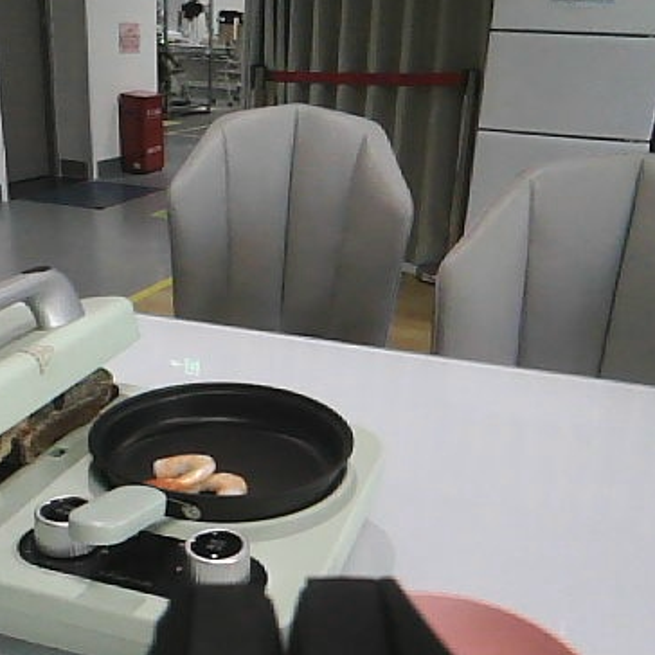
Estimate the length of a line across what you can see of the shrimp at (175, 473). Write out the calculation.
True span ~ 3.5 cm
Edges: (155, 473), (211, 473)
Span in pixels = 211 - 155 = 56 px
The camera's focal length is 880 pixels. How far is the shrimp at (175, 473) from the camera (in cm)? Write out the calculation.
Depth = focal length * true span / span in pixels = 880 * 3.5 / 56 = 55.0 cm
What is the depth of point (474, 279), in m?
1.26
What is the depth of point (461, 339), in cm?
127.2
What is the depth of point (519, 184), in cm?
129.3
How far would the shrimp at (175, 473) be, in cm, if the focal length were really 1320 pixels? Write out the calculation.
Depth = focal length * true span / span in pixels = 1320 * 3.5 / 56 = 82.5 cm
